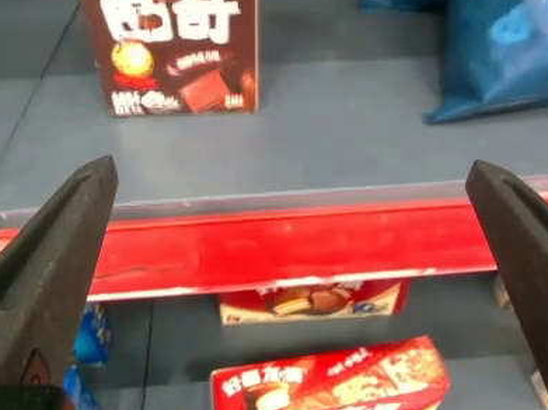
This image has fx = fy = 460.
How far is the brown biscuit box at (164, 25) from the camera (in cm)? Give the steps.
Physical span ≈ 8.7 cm
Endpoints: (90, 25), (257, 25)
Span in pixels = 257 - 90 = 167 px
Depth = focal length · physical span / span in pixels = 460 · 8.7 / 167 = 24.0 cm
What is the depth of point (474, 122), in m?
0.270
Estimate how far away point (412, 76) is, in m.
0.316
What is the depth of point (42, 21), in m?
0.390
